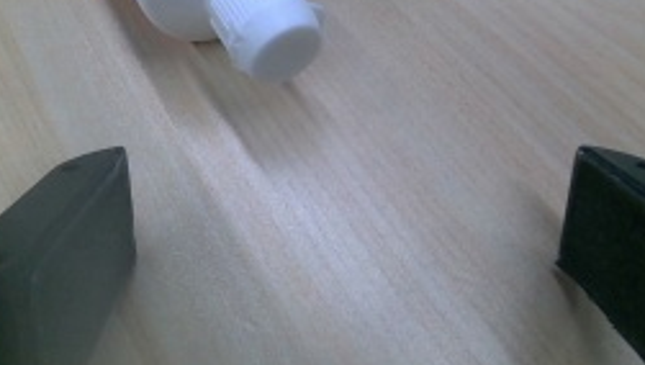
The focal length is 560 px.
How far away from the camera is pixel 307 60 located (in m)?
0.105

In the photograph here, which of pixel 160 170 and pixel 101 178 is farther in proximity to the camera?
pixel 160 170

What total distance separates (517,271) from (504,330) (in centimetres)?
1.1

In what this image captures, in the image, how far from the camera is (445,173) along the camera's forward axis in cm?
11.5

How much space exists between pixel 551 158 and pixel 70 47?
10.9 cm

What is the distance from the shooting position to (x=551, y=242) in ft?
0.358

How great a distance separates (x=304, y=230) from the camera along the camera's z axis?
0.356 feet

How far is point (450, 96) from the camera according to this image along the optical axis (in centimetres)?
12.3

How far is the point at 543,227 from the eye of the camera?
0.110 m

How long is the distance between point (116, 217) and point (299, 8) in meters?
0.047

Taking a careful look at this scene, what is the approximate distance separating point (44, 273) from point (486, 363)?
0.241ft

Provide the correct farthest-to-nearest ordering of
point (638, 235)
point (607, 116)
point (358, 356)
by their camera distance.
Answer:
point (607, 116) → point (358, 356) → point (638, 235)

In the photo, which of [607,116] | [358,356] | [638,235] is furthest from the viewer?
[607,116]

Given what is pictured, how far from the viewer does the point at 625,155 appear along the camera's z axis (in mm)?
85

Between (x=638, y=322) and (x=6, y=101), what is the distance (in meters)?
0.124

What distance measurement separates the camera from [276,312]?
0.102 meters

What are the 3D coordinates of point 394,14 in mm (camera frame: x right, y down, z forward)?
(17, -40, 132)

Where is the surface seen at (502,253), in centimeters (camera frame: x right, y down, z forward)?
(3.4, 1.3, 10.8)

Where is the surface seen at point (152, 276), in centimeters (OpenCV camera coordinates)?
(-3.1, 1.7, 10.4)

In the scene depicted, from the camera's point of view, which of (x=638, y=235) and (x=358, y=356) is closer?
(x=638, y=235)

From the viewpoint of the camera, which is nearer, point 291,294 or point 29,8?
point 291,294

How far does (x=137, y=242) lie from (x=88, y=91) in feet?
0.125

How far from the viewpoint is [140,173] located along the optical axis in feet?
0.368
